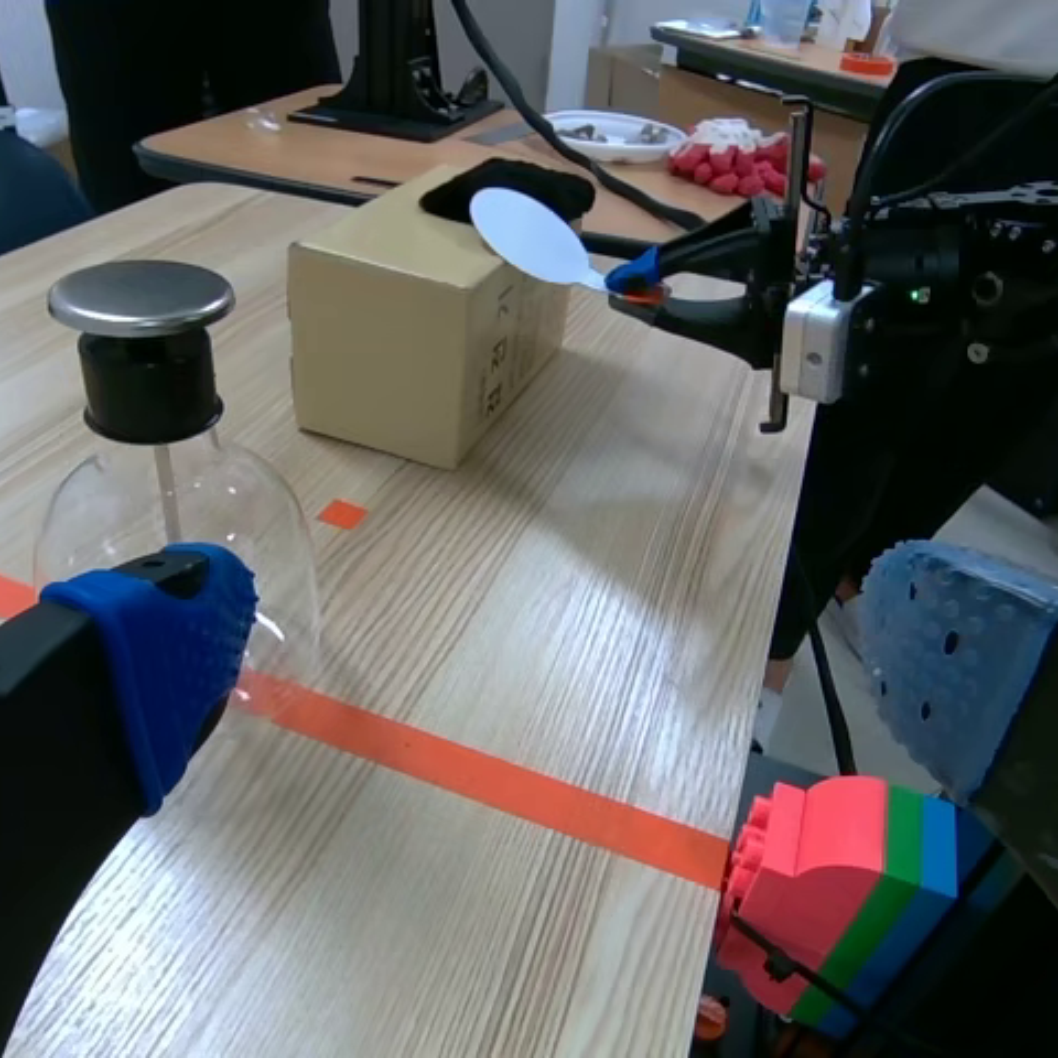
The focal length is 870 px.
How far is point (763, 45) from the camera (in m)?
1.77
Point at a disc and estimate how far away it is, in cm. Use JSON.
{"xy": [532, 234], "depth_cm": 44.0}
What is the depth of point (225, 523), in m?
0.28
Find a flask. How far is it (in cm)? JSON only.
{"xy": [177, 519], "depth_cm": 26.5}
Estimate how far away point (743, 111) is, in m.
1.75
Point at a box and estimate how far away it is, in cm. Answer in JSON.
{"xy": [419, 320], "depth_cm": 41.3}
